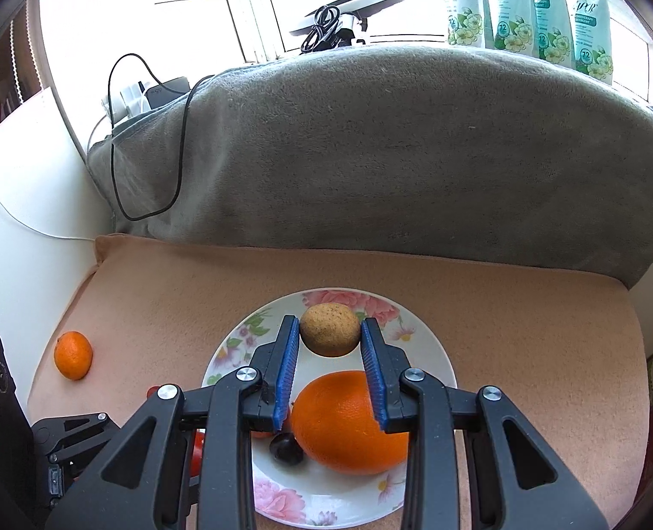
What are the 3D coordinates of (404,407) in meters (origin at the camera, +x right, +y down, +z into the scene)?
(0.023, 0.043, 0.069)

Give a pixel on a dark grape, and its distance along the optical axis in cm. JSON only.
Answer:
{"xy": [285, 448], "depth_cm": 14.1}

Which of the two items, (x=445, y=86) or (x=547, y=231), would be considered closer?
(x=445, y=86)

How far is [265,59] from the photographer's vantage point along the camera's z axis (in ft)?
2.381

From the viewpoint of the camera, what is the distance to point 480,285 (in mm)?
201

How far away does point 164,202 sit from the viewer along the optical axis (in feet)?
0.932

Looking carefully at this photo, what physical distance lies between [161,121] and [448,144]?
262 mm

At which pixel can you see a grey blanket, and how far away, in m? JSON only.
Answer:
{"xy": [368, 159], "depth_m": 0.168}

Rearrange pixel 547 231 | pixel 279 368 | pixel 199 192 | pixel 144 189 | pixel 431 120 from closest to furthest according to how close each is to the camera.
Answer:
pixel 279 368 < pixel 431 120 < pixel 547 231 < pixel 199 192 < pixel 144 189

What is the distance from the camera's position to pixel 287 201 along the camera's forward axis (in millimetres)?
212

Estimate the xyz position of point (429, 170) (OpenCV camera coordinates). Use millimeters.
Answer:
(70, -64, 162)

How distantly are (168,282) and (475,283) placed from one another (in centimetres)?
35.2

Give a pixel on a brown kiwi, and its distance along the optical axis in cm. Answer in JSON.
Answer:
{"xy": [330, 335], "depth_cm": 11.3}

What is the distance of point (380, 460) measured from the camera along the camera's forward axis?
0.104 m

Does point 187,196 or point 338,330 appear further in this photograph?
point 187,196

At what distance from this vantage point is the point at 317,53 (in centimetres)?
14.0

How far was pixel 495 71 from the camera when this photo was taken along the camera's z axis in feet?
0.319

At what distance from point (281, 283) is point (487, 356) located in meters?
0.199

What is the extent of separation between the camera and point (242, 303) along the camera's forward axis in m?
0.256

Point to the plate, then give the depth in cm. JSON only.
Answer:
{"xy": [432, 356], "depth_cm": 15.8}

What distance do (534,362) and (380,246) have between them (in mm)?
173
